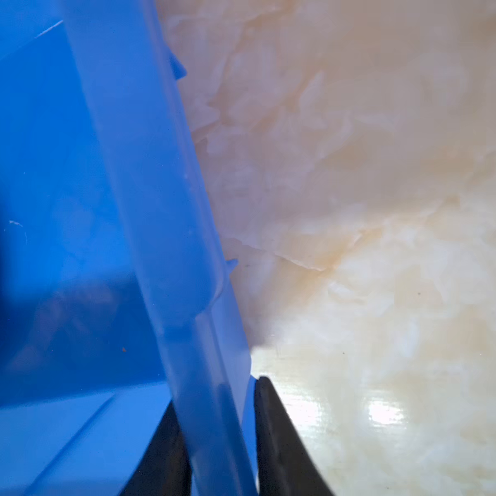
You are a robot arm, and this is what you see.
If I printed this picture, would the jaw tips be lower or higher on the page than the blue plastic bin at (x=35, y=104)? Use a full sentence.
In the picture, the jaw tips appear lower than the blue plastic bin at (x=35, y=104).
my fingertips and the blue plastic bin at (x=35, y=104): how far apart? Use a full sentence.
Measured at the fingertips, my distance to the blue plastic bin is 7.4 inches.
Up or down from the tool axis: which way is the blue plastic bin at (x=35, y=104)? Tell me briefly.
The gripper should go up.
